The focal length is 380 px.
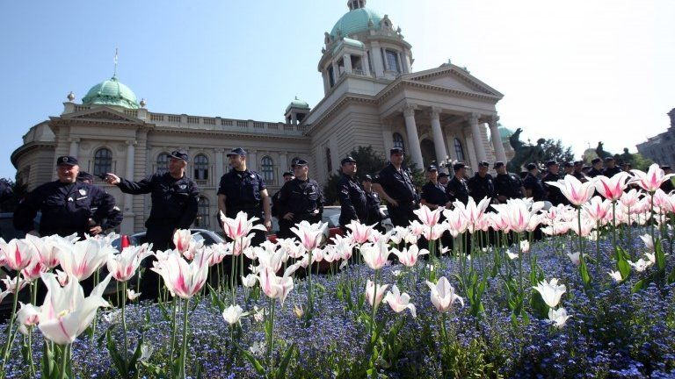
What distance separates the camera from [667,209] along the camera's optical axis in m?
3.27

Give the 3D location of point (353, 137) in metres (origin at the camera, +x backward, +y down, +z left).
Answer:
(-30.62, -4.26, -1.32)

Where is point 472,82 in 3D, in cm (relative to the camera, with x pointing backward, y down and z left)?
(-3428, -982, -1230)

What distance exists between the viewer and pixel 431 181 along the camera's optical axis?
300 inches

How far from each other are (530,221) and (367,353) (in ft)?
4.32

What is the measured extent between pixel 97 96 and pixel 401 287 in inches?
1626

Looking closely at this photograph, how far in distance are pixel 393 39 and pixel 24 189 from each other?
36017 mm

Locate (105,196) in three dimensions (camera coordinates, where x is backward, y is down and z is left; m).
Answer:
(-4.97, 0.09, 3.07)

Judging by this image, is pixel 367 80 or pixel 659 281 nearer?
pixel 659 281

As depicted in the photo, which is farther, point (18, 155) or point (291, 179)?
point (18, 155)

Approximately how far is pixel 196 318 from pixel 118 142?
32.3m

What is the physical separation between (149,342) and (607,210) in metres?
3.15

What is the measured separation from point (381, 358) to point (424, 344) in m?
0.40

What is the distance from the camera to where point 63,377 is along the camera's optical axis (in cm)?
98

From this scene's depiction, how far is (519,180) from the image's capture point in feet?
29.9

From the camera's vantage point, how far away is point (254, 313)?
2.54 metres

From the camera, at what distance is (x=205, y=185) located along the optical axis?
33531 millimetres

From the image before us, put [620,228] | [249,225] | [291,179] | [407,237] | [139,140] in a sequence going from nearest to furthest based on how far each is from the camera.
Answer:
[249,225], [407,237], [620,228], [291,179], [139,140]

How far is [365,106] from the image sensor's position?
32062mm

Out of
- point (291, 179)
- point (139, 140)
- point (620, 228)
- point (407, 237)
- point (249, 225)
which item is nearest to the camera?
point (249, 225)

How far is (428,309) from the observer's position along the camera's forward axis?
241cm

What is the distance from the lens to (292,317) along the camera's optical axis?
278 centimetres
